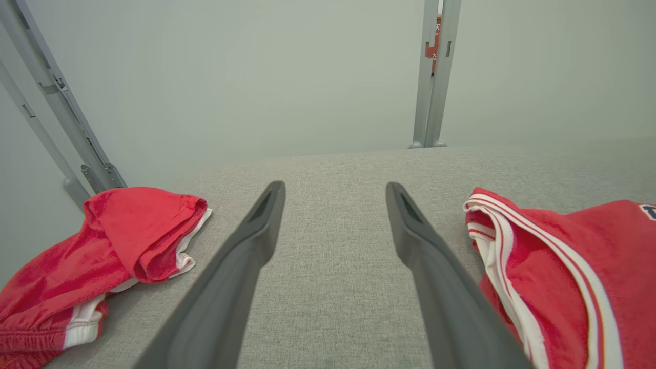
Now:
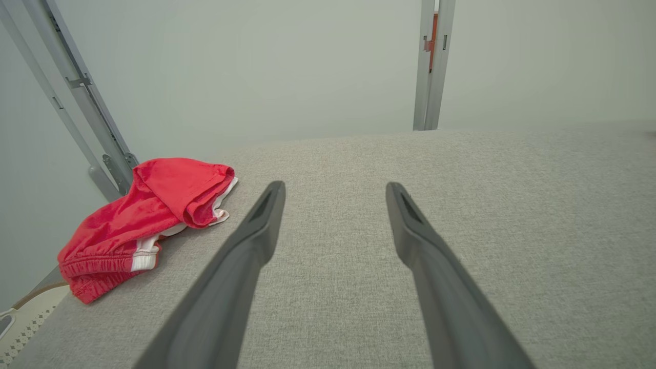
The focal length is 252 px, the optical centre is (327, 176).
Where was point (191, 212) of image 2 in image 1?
[145, 264]
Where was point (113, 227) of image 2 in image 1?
[49, 284]
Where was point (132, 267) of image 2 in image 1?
[65, 344]
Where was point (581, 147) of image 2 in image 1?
[610, 175]
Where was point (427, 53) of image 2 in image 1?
[429, 60]
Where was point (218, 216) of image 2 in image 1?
[181, 265]
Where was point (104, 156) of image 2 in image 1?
[83, 166]
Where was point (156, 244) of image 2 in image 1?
[98, 308]
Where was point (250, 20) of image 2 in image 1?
[237, 22]
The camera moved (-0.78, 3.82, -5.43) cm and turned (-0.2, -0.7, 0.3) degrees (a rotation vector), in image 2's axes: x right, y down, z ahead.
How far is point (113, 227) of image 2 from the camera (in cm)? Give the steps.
In image 1: (49, 284)
Lens distortion: too large to triangulate
Estimated depth ≈ 25.7 cm
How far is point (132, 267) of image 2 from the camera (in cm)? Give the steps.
In image 1: (65, 344)
Lens distortion: too large to triangulate
Estimated depth ≈ 22.6 cm
